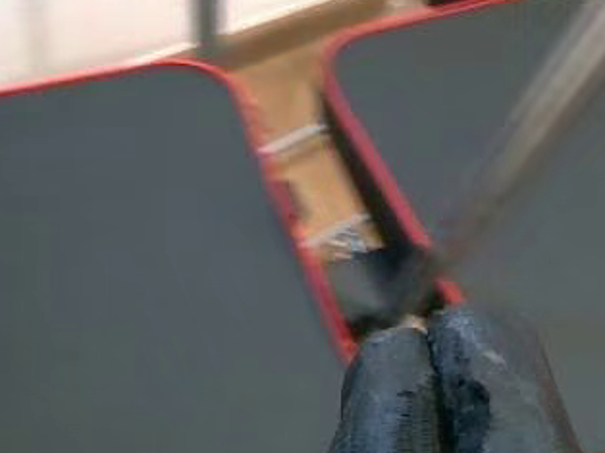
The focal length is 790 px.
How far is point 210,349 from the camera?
0.325 meters

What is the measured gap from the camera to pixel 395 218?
0.388 metres

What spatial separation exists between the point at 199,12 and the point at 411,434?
0.528 m

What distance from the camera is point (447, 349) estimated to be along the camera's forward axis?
8.0 centimetres

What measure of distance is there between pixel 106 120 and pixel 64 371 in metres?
0.117

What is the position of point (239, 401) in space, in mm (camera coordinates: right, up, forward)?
(-24, -70, 317)

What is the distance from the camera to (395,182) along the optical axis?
38.9 cm

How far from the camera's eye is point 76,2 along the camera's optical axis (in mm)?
780

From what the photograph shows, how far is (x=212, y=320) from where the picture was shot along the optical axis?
13.01 inches

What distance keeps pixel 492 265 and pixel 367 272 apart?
6.7cm

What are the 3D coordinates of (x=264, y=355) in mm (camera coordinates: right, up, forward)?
(-15, -53, 327)

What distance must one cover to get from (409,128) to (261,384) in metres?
0.159

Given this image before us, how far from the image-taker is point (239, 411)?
0.315 meters

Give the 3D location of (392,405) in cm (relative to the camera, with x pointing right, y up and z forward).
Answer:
(0.9, -1.7, 7.6)

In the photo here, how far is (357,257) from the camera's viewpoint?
1.345ft

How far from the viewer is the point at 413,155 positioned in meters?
0.397

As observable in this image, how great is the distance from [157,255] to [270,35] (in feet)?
2.301
